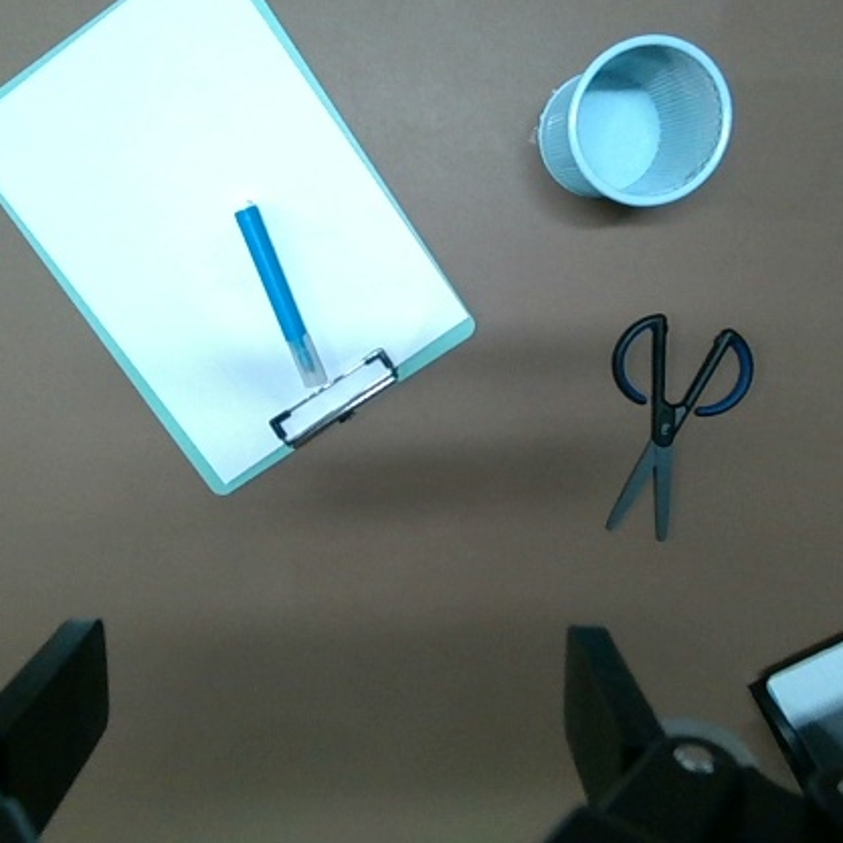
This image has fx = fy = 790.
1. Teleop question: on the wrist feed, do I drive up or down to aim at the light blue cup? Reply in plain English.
It's up.
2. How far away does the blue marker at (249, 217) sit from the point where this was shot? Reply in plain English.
51.4 cm from the camera.
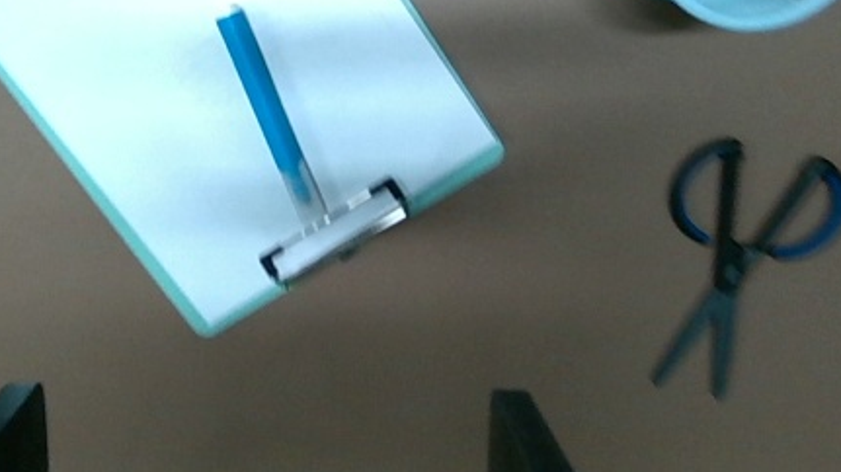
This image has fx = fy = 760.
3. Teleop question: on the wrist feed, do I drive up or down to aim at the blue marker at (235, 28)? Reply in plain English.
It's up.
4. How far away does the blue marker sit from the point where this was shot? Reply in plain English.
41.2 cm from the camera.
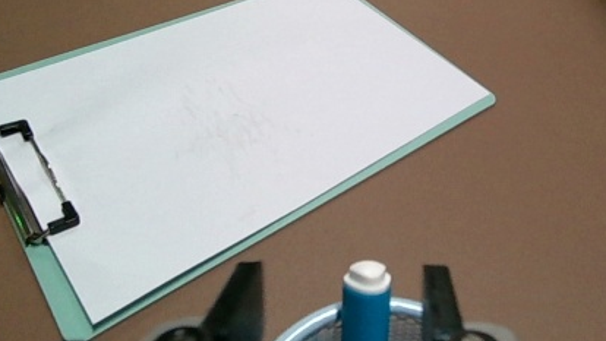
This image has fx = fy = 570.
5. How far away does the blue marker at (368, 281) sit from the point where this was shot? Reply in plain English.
17.3 cm from the camera.
